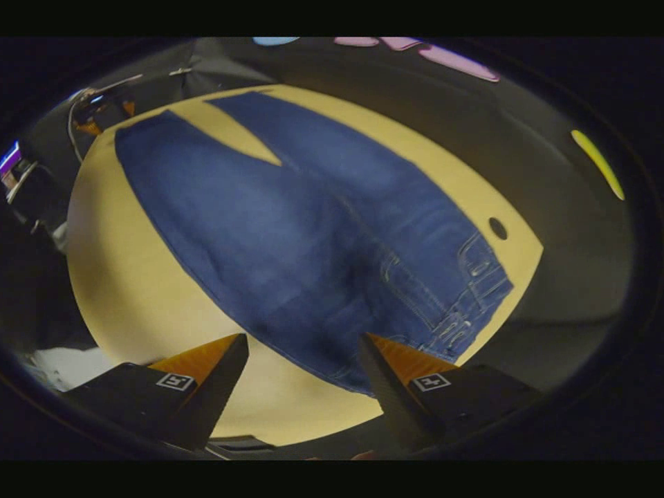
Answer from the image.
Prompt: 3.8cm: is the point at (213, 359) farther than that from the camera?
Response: yes

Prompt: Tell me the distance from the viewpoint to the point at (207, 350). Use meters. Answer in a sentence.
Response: The distance from the camera to the point at (207, 350) is 0.10m.

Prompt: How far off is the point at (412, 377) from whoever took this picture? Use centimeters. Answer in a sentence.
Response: Measured from the camera, the point at (412, 377) is 8cm away.

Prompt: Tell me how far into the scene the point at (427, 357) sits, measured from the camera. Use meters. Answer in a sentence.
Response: Looking through the camera, the point at (427, 357) is about 0.10m away.

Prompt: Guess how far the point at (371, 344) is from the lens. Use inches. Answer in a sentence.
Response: Relative to the camera, the point at (371, 344) sits at a depth of 5in.

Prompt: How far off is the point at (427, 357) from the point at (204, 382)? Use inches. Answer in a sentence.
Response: The point at (427, 357) lies at a distance from the point at (204, 382) of about 5in.

